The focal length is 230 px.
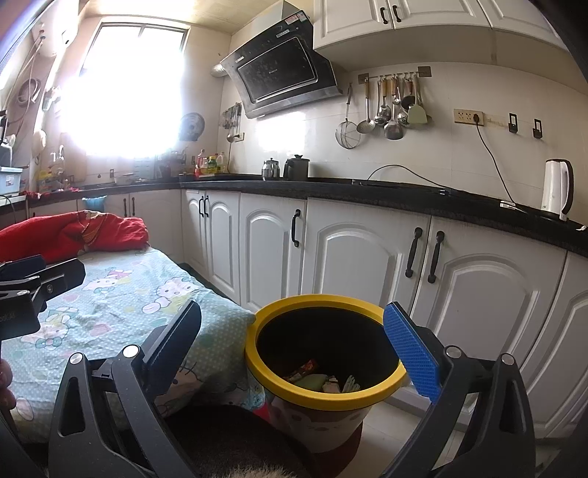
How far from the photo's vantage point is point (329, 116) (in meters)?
1.205

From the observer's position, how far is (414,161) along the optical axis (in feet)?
3.033

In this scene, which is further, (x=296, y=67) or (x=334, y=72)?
(x=296, y=67)

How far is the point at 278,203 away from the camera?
2.670ft

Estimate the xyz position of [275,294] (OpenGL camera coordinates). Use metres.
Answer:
(-0.067, -0.215, -0.905)

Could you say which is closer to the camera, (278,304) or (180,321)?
(180,321)

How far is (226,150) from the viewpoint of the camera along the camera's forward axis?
2011 millimetres

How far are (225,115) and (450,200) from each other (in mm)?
2224

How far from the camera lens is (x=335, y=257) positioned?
672 millimetres

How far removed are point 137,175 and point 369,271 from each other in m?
1.998

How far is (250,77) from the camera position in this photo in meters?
1.342

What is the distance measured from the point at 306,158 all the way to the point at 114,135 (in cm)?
174.8

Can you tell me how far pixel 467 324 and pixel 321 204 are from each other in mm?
543

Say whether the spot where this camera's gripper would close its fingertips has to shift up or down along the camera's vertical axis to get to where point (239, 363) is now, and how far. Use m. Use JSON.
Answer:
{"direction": "down", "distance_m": 0.131}

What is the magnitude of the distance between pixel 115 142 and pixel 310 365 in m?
2.226

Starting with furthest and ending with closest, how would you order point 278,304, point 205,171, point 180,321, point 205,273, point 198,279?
point 205,171, point 198,279, point 205,273, point 278,304, point 180,321

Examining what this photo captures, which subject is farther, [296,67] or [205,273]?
[205,273]

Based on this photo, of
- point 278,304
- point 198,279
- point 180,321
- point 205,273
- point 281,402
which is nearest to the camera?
point 180,321

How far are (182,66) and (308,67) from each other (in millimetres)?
1600

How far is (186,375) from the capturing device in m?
0.195

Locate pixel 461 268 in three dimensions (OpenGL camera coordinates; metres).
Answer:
(0.393, -0.062, -0.414)

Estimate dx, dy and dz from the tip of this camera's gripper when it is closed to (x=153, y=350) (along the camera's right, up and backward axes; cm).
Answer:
(-5.3, -0.5, 6.3)

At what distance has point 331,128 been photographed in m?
1.212

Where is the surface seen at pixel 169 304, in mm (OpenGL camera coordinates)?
(-184, -94, -294)

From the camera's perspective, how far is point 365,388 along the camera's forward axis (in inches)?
14.98

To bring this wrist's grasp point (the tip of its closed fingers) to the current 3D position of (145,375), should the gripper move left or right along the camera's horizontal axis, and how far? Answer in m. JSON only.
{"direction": "left", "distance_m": 0.053}

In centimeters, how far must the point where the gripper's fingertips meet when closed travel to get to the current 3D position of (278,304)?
30.0
